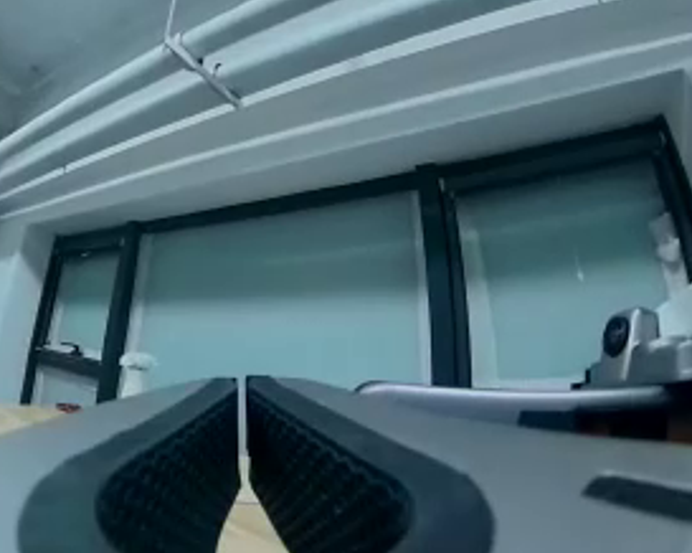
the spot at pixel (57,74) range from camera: 2.22 metres
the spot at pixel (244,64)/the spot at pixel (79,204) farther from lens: the spot at pixel (79,204)
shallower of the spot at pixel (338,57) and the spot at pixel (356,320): the spot at pixel (338,57)
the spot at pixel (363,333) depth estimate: 1.52 metres
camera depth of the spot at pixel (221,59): 1.19 metres
